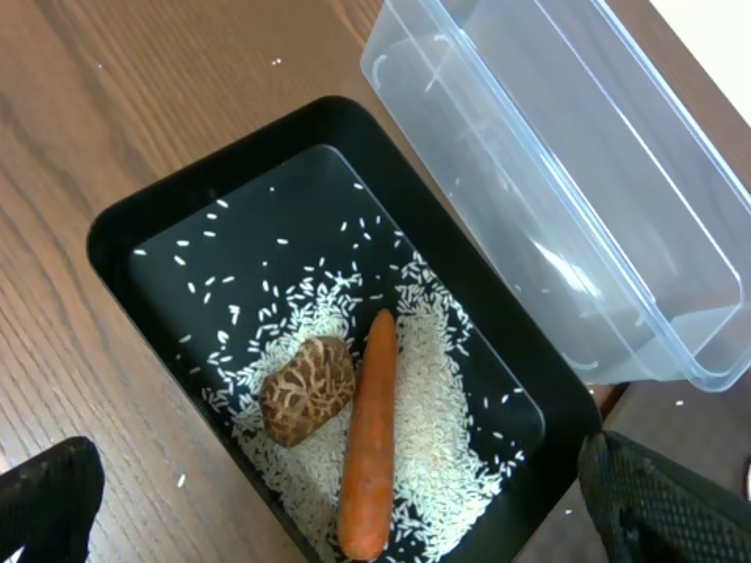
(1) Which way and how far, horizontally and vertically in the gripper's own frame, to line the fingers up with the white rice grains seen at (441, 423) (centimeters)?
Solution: Right by 6.2 centimeters, down by 14.4 centimeters
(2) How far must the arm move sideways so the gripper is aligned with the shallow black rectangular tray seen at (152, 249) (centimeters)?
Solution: Left by 11.0 centimeters
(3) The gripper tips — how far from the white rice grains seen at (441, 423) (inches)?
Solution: Around 9.2 inches
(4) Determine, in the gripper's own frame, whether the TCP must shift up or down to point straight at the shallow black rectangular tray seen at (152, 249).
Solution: Down
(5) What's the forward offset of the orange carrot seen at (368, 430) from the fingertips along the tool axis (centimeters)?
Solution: Around 14.2 centimeters
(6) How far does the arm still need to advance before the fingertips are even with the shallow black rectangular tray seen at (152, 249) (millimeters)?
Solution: Around 202 millimeters
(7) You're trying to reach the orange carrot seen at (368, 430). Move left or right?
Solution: Right
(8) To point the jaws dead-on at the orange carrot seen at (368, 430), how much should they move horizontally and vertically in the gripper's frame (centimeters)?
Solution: Right by 1.4 centimeters, down by 12.2 centimeters
